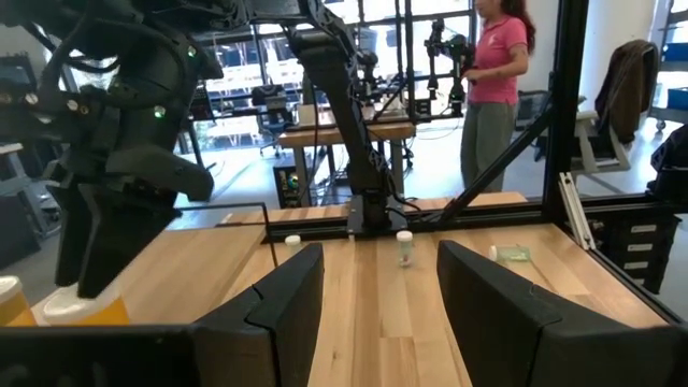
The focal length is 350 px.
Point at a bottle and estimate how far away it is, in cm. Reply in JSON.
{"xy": [404, 235], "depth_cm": 60.8}
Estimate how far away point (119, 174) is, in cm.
20.4
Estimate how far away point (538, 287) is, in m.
0.073
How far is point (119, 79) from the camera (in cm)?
24.7
